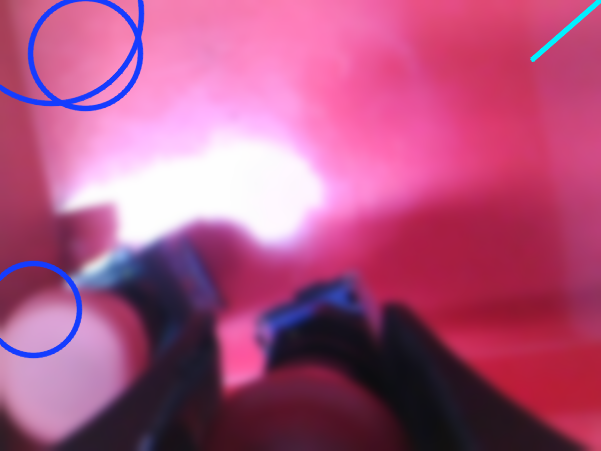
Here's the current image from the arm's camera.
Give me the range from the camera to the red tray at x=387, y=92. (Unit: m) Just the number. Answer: 0.196
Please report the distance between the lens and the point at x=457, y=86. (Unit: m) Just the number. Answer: 0.193
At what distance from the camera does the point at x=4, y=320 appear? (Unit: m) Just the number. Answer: 0.179
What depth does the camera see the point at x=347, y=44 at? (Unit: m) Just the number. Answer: 0.195
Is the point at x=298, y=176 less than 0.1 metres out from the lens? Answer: nope
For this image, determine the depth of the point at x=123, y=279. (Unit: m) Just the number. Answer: 0.168
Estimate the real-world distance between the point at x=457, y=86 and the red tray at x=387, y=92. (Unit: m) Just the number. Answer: 0.024
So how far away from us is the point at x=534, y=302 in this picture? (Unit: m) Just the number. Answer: 0.200
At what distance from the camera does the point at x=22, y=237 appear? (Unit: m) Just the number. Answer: 0.201
